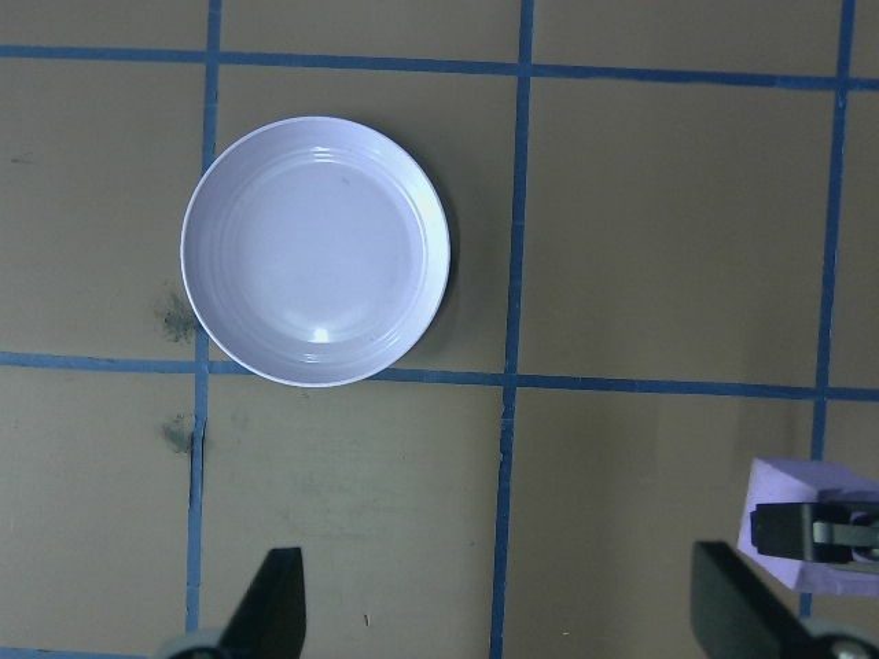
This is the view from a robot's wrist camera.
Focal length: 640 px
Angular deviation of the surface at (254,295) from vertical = 82 degrees
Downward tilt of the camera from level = 88 degrees
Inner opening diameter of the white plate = 19 cm
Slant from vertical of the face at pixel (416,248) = 69 degrees
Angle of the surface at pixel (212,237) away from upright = 56 degrees
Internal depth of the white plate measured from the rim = 2 cm
